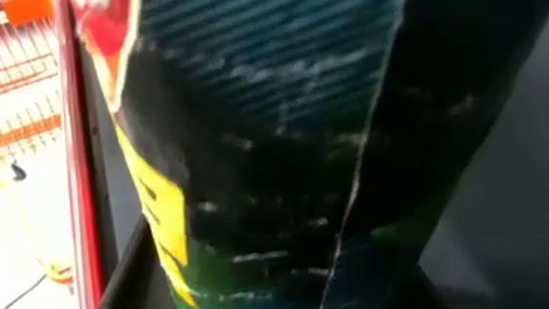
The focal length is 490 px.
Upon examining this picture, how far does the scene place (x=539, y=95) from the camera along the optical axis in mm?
281

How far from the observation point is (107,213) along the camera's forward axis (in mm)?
229

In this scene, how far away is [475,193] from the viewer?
0.236 metres

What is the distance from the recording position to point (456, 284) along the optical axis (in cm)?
20.3

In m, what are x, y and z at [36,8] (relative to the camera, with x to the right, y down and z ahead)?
(-0.372, -0.229, 0.740)

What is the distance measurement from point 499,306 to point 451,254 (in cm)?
2.7

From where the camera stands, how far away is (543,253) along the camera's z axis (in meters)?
0.212

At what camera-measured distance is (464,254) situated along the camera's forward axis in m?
0.213

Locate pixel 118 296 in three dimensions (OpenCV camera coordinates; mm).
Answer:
(-29, 26, 85)

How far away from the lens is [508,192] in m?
0.234

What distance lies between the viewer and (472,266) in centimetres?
20.8

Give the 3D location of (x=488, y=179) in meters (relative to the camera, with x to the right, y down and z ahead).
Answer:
(0.100, 0.012, 0.241)

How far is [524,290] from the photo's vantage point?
200 millimetres
